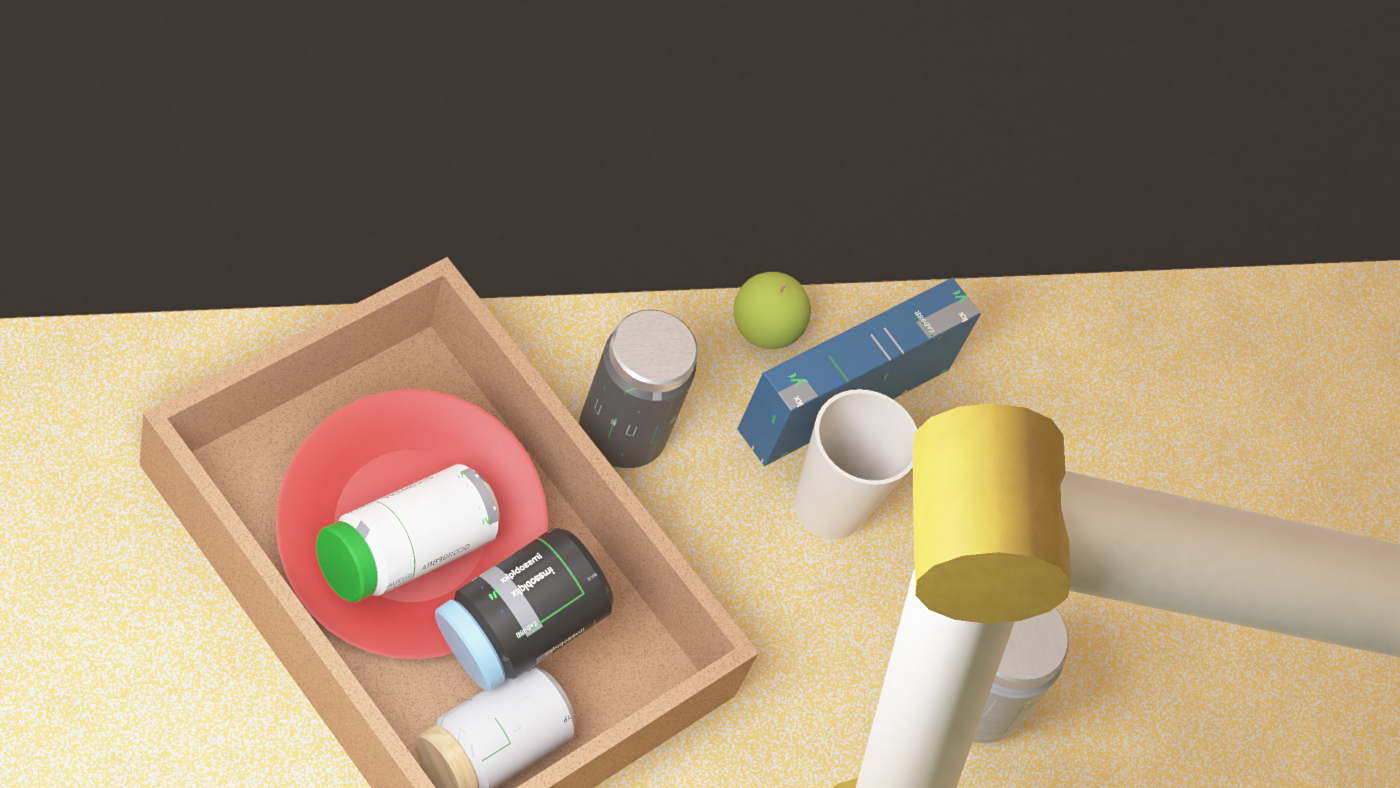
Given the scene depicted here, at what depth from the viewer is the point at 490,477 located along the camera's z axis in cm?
191.2

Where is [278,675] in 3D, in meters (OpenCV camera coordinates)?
(-0.294, 0.196, 1.862)

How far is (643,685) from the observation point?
191.6 cm

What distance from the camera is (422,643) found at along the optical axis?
1875 mm

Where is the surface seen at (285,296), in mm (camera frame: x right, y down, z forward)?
(-428, -101, 2760)

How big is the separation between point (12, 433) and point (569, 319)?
1.405 ft

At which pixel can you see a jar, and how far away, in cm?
(639,387), 190.7 cm

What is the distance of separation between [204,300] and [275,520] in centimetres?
86.3

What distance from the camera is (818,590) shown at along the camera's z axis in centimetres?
198.9

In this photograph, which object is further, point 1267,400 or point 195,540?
point 1267,400

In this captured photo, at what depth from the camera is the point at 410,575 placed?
5.999 ft

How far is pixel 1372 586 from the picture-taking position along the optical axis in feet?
4.639

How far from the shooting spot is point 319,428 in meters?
1.882

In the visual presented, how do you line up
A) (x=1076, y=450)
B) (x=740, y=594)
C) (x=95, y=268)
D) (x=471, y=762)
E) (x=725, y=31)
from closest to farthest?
1. (x=471, y=762)
2. (x=740, y=594)
3. (x=1076, y=450)
4. (x=95, y=268)
5. (x=725, y=31)

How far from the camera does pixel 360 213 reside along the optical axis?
283.1 cm

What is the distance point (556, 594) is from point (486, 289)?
1044mm

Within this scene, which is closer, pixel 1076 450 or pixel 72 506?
pixel 72 506

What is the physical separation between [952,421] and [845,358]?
63.4cm
